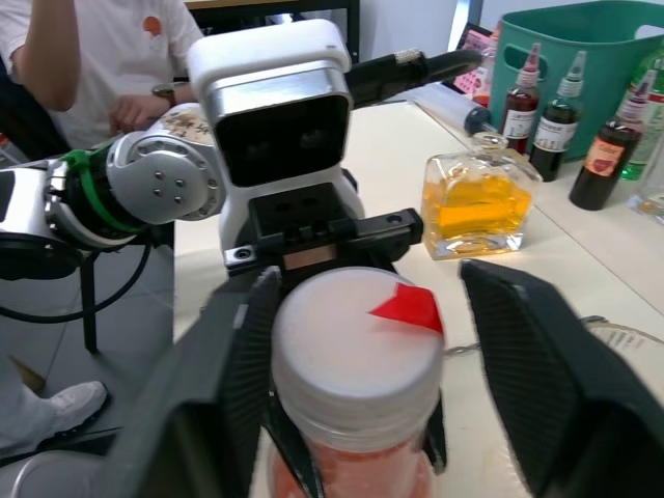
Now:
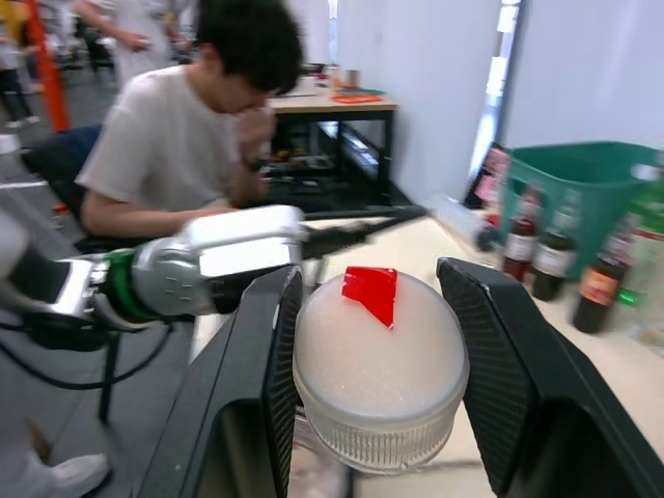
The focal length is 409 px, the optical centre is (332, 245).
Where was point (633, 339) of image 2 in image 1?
[634, 210]
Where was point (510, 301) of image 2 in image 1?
on the gripper
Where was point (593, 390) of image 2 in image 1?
on the gripper
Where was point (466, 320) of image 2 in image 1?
on the gripper
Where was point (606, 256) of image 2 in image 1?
[614, 123]
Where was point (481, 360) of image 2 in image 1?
on the gripper
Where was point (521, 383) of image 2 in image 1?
on the gripper
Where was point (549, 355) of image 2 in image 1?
on the gripper
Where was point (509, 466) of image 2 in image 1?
on the gripper
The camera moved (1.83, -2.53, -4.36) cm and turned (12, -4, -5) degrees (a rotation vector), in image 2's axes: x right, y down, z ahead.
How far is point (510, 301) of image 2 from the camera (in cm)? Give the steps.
In image 1: it moves with the camera, so can't triangulate
Depth ≈ 7.4 cm
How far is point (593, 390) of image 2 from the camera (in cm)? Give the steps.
In image 1: it moves with the camera, so can't triangulate
Depth ≈ 6.0 cm
